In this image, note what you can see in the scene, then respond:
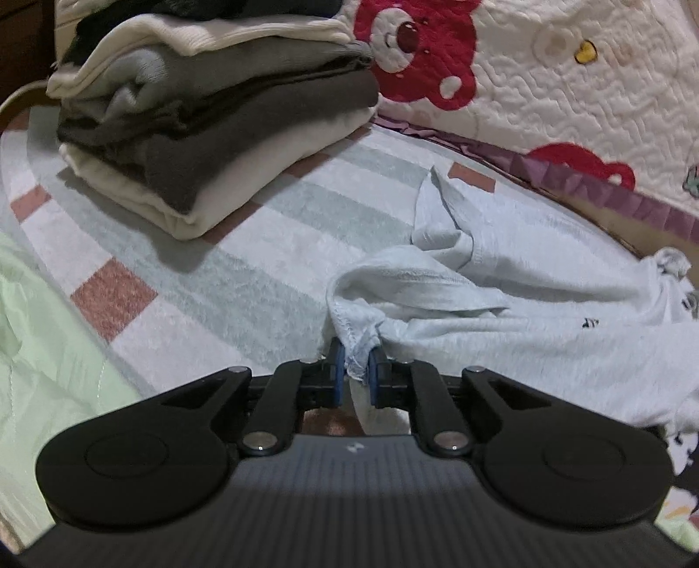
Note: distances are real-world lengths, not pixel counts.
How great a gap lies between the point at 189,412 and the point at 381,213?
0.278 m

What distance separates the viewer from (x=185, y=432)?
5.8 centimetres

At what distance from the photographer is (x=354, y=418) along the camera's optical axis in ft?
0.563

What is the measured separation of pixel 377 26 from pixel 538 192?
0.365 m

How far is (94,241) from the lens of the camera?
0.227 meters

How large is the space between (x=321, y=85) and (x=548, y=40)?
33.4 cm

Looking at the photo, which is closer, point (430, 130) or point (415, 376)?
point (415, 376)

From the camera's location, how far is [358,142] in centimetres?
42.6

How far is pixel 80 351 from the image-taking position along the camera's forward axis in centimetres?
14.8

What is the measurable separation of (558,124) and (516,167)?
103 millimetres

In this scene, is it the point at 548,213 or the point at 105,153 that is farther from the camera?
the point at 548,213

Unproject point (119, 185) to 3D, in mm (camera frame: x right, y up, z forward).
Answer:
(-219, 81, 242)

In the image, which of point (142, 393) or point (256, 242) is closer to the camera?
point (142, 393)

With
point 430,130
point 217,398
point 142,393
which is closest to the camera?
point 217,398

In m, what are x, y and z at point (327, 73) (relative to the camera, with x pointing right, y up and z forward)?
(-0.029, 0.224, 0.318)

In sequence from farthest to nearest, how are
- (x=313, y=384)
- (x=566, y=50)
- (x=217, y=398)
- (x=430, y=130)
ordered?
(x=430, y=130) > (x=566, y=50) > (x=313, y=384) > (x=217, y=398)

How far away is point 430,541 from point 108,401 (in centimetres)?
18.4

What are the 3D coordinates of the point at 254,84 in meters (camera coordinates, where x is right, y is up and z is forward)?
(-0.082, 0.156, 0.232)

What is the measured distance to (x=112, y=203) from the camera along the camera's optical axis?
263mm

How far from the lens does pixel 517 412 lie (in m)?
0.065

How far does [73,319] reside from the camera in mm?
162

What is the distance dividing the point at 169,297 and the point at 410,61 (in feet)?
1.508

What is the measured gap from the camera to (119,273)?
21.2cm
